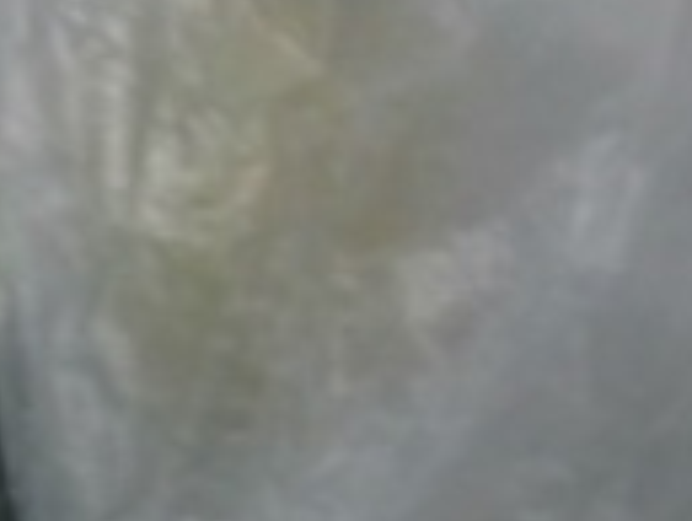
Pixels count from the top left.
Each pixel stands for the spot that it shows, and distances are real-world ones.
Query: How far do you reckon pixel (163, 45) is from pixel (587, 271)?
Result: Best guess: 7.3 cm.
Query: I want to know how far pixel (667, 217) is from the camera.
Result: Pixel (667, 217) sits about 18.2 cm away.
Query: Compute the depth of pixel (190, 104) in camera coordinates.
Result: Approximately 17.6 cm.
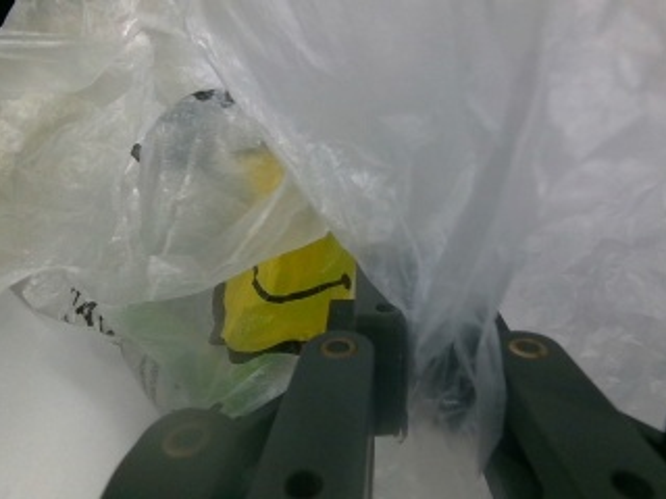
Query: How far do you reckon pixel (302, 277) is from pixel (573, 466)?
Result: Best guess: 12.4 cm.
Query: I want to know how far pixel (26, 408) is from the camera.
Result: Pixel (26, 408) sits about 27.4 cm away.
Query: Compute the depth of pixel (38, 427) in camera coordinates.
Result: Approximately 25.9 cm.
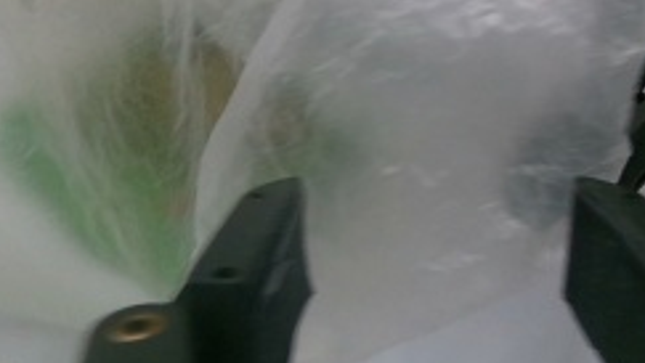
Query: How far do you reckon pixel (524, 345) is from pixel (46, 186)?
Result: Best guess: 18.8 cm.
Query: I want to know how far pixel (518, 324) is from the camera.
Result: Pixel (518, 324) sits about 20.2 cm away.
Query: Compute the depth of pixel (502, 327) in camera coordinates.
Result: Approximately 20.1 cm.
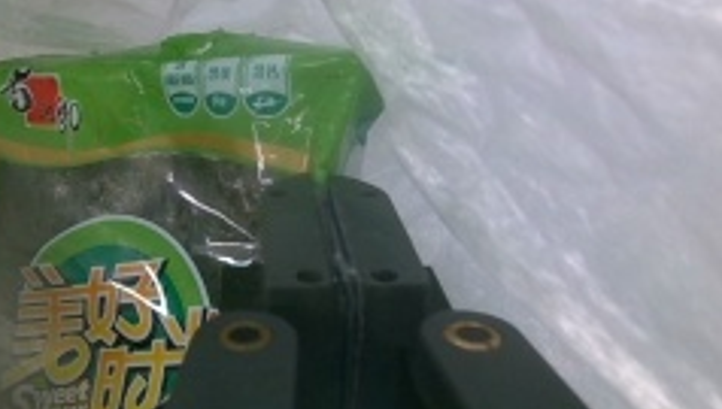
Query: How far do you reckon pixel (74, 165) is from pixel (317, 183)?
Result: Best guess: 6.0 cm.
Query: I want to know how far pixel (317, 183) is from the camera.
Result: Pixel (317, 183) sits about 10.5 cm away.
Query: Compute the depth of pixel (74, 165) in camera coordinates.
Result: Approximately 13.2 cm.
